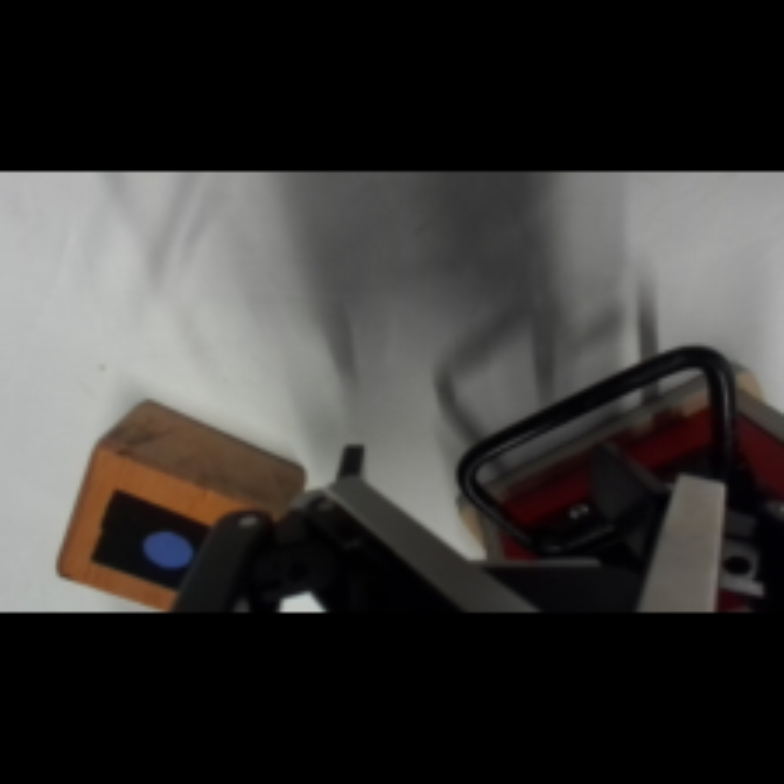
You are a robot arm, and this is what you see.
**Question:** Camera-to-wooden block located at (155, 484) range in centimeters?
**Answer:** Maybe 18.3 cm.

